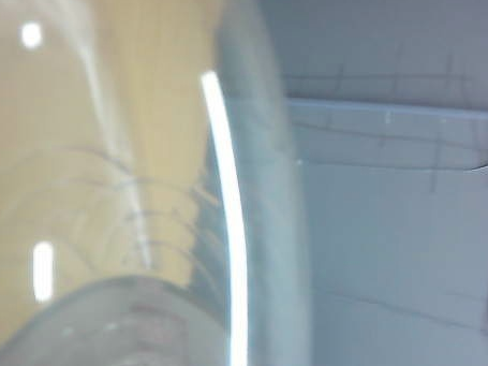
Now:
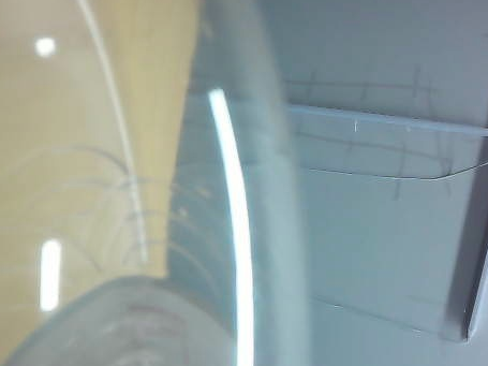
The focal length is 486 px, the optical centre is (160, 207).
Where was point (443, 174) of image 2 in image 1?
[480, 164]
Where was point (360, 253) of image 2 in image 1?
[396, 249]
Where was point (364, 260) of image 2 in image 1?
[400, 255]
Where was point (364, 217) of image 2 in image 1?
[398, 211]
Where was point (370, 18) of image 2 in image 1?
[398, 8]
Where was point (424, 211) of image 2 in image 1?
[461, 204]
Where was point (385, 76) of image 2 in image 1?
[416, 67]
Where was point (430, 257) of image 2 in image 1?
[469, 250]
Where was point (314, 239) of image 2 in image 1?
[347, 236]
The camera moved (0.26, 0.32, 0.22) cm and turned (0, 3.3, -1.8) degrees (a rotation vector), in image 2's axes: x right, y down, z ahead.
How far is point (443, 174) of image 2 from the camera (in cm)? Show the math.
In image 1: (480, 164)
Lens distortion: small
Without the rotation = (480, 164) rotated by (0, -3.3, 1.8) degrees = (442, 175)
Disparity in x = 442 − 443 = -1 px, too small to triangulate
Estimated depth ≈ 149.0 cm
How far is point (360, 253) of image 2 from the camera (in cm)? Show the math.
In image 1: (396, 249)
Lens distortion: small
Without the rotation = (396, 249) rotated by (0, -3.3, 1.8) degrees = (361, 255)
Disparity in y = 255 − 253 = 2 px, too small to triangulate
Estimated depth ≈ 156.9 cm
